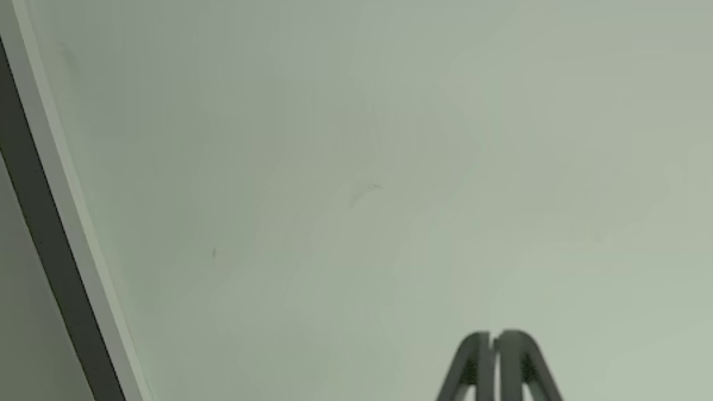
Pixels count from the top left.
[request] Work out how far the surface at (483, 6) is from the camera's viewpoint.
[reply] It's roughly 545 mm from the lens.
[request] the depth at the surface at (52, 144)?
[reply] 671 mm or so.
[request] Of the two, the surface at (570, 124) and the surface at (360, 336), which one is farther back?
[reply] The surface at (360, 336) sits farther back.
